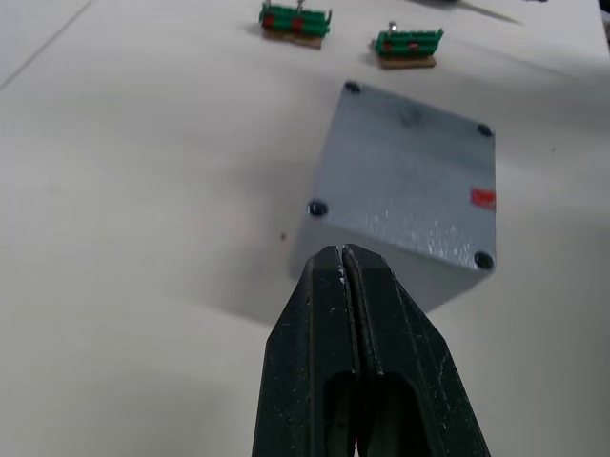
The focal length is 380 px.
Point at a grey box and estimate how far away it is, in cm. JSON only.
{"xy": [405, 185], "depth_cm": 14.1}
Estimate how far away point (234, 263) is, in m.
0.173
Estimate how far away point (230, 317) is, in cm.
16.0
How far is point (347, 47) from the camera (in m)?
0.271
